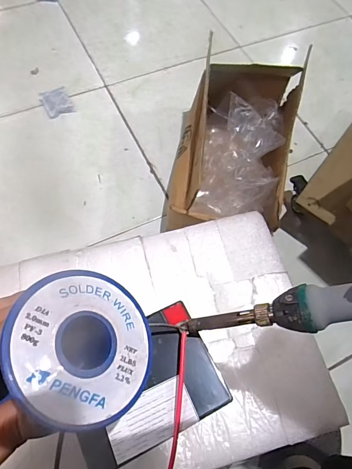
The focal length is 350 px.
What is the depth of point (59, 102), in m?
0.838
